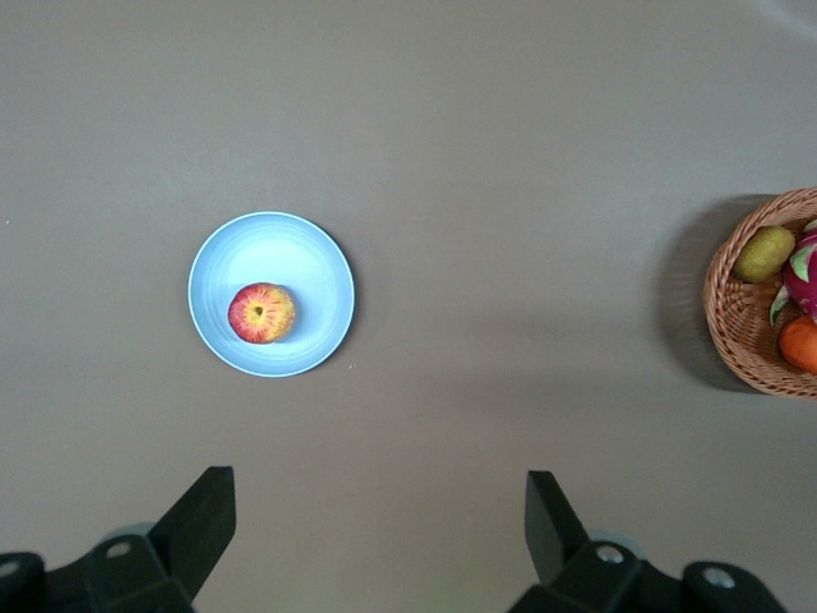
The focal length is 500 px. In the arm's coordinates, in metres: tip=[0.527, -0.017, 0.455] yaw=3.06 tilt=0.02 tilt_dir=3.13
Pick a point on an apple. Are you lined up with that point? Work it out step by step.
Apple: at (261, 312)
Where the gripper would land: (398, 330)
Error right in the image ≈ -0.152 m
Error up in the image ≈ 0.032 m
Image right, in the arm's axes = (cos(yaw), sin(yaw)) = (cos(3.06), sin(3.06)) = (-0.997, 0.082)
Image up, in the arm's axes = (-sin(yaw), cos(yaw)) = (-0.082, -0.997)
Move = error right × image right + error up × image up = -0.152 × (-0.997, 0.082) + 0.032 × (-0.082, -0.997) = (0.149, -0.044) m
Goal = tip + move = (0.527, -0.017) + (0.149, -0.044) = (0.676, -0.061) m
Length of the move = √(0.149² + (-0.044)²) = 0.155 m
Lined up (within 0.02 m)? 0.155 ≥ 0.02, so no
